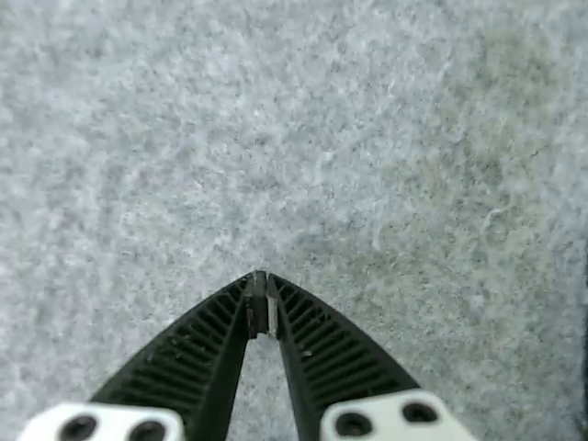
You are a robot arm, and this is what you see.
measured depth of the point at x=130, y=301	5 inches
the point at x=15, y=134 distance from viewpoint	5 inches
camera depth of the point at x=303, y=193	5 inches
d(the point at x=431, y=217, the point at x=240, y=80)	3 inches
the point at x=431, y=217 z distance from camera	6 inches
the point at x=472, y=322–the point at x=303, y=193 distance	3 inches
